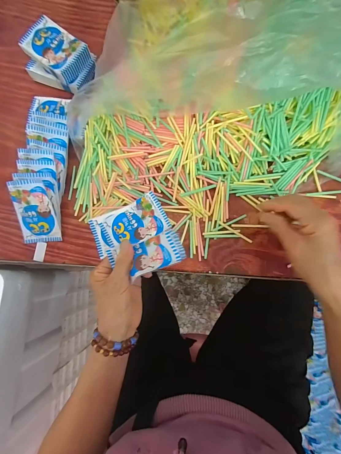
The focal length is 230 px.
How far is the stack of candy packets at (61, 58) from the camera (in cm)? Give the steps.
Edges: (23, 35), (89, 81)
Physical size ≈ 14.5 cm
Size in the image = √((89 − 23)² + (81 − 35)²) = 80 px
Distance = focal length × physical size ÷ size in the image = 230 × 14.5 ÷ 80 = 41.7 cm
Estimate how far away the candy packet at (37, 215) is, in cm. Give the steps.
Edges: (27, 179), (46, 242)
Physical size ≈ 10.8 cm
Size in the image = √((46 − 27)² + (242 − 179)²) = 66 px
Distance = focal length × physical size ÷ size in the image = 230 × 10.8 ÷ 66 = 37.6 cm
